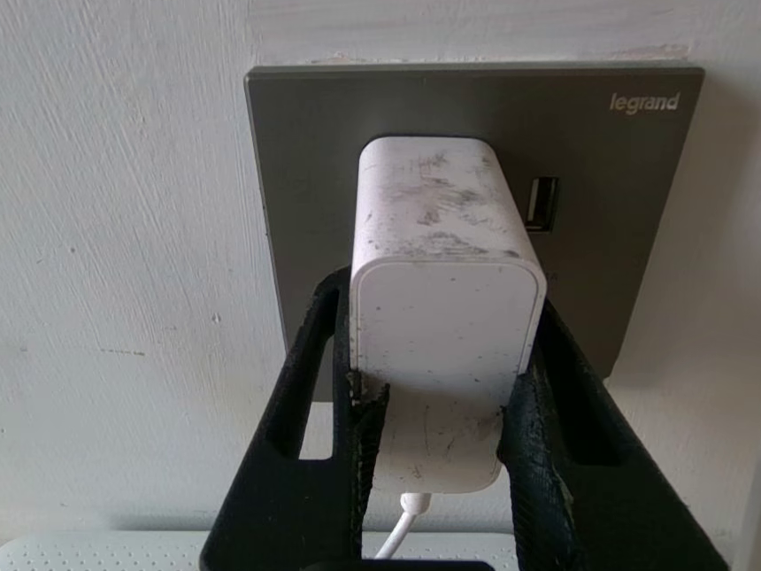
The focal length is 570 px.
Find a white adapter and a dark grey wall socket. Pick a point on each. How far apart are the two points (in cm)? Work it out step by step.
White adapter: at (449, 277), depth: about 8.8 cm
Dark grey wall socket: at (582, 125), depth: about 11.2 cm
Gap in the image plane: about 4.3 cm
Depth gap = 11.2 - 8.8 = 2.4 cm
Distance = sqrt(gap in the image plane^2 + depth gap^2) = sqrt(4.3^2 + 2.4^2) = 4.9 cm
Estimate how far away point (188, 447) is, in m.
0.18
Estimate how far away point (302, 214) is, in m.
0.12
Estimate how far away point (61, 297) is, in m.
0.15
